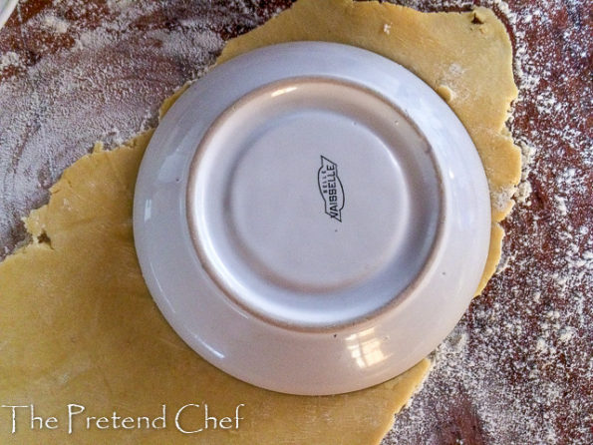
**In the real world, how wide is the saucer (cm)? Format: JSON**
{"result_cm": 15.4}

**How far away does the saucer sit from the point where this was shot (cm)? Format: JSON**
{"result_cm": 38.6}

